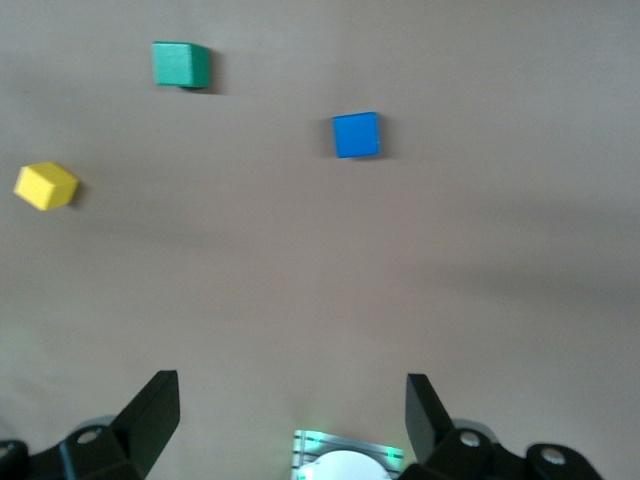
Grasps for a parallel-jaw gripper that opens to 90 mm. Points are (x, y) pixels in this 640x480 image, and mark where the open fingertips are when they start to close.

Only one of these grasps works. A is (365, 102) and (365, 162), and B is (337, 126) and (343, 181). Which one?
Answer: A

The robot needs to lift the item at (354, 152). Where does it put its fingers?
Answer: [[329, 137], [387, 130]]

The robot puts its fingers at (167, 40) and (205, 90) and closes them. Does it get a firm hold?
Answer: Yes

